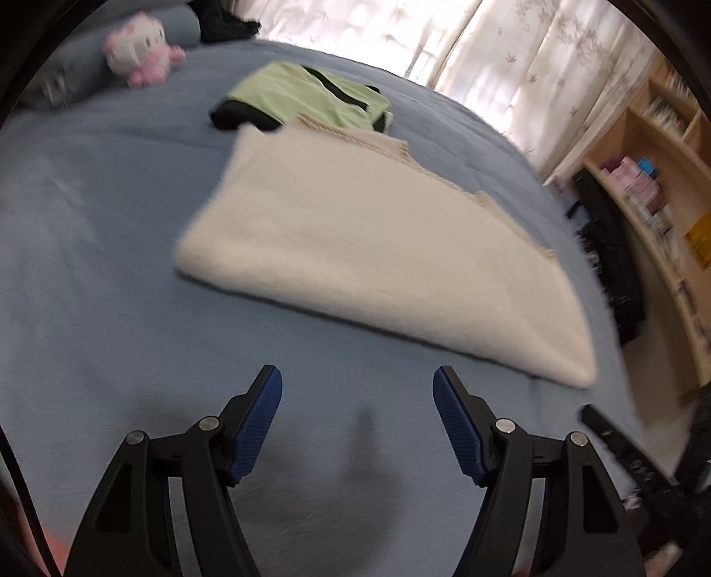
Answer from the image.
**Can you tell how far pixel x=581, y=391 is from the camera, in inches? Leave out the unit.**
11.7

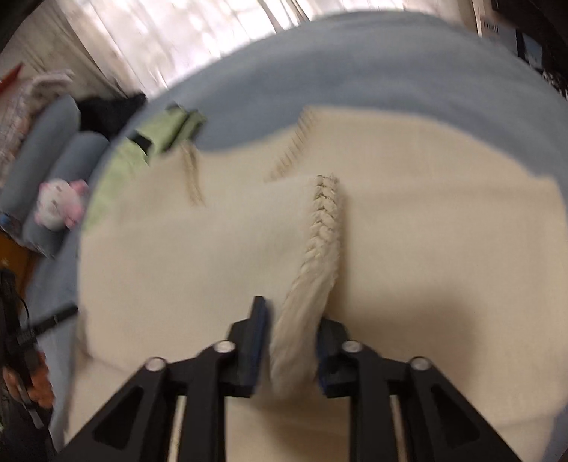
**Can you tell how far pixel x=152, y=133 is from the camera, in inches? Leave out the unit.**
15.7

